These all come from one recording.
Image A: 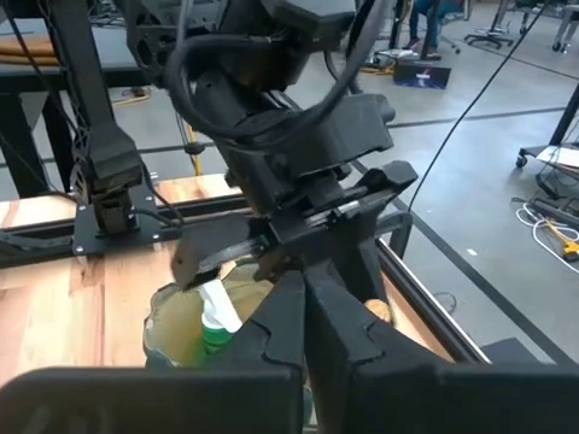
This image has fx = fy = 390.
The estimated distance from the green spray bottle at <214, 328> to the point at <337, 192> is 15 cm.
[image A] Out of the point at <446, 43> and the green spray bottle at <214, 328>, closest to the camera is the green spray bottle at <214, 328>.
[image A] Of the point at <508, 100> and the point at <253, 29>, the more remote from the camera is the point at <508, 100>.
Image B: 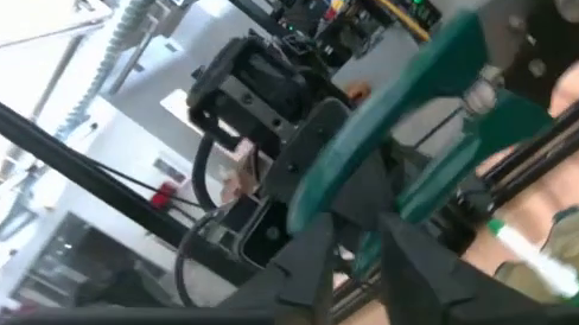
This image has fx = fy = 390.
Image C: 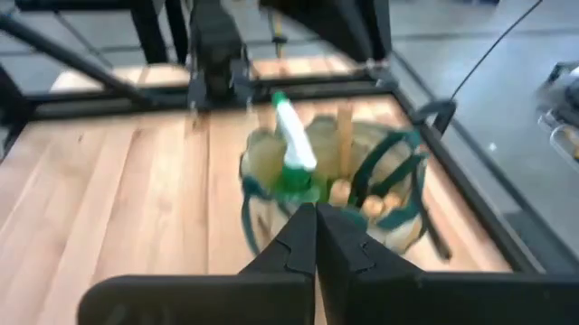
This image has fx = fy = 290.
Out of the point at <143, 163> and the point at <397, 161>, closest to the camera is the point at <397, 161>.
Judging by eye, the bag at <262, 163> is 32 cm from the camera.
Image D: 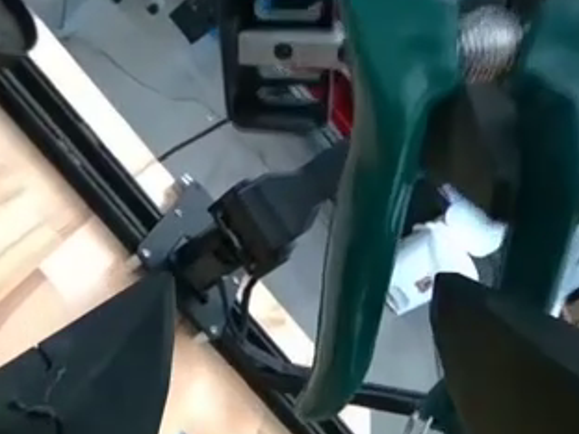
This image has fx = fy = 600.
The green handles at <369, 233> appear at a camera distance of 11 cm.
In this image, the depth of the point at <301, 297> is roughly 312 cm.
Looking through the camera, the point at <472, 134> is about 12 cm away.
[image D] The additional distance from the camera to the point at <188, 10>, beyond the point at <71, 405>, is 190 cm.
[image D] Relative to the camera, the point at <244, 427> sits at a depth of 62 cm.
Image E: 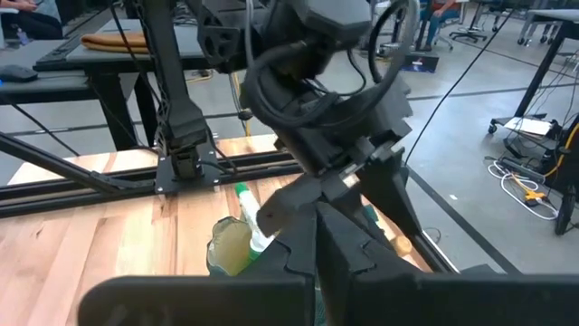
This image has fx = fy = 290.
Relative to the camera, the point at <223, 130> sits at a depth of 253 cm.
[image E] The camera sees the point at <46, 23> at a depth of 309 cm.
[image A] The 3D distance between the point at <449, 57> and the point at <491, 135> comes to 241 cm.
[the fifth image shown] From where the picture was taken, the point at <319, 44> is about 21 cm away.
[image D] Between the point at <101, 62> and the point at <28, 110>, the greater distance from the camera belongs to the point at <101, 62>.
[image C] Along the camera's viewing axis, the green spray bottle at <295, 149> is 30 cm out.
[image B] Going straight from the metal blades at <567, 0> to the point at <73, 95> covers 519 cm.
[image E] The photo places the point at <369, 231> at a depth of 23 cm.
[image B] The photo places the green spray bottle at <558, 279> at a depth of 29 cm.
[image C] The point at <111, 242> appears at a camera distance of 39 cm.
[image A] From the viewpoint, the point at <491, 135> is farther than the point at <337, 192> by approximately 303 cm.
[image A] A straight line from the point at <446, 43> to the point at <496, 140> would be 285 cm long.
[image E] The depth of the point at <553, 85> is 341 cm.
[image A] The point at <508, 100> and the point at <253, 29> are 453 cm apart.
